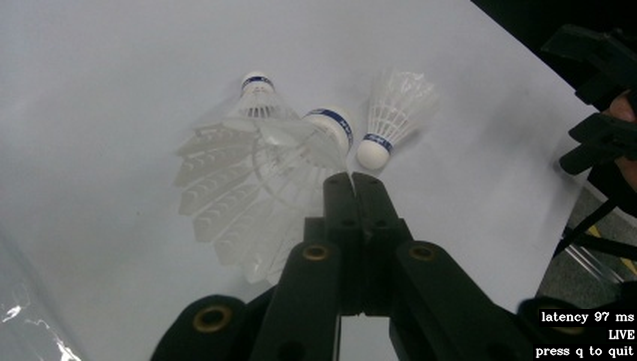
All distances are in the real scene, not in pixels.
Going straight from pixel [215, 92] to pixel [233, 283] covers 14.9 centimetres.
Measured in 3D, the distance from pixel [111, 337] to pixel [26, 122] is 14.6 centimetres.
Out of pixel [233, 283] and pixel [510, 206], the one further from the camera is pixel [510, 206].
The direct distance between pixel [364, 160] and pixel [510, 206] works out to 15.8 centimetres.
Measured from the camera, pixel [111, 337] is 17.3 centimetres away.
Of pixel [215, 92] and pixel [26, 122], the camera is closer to pixel [26, 122].
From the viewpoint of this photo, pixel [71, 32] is 24.2 centimetres away.
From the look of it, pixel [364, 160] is 26.4 centimetres from the camera.
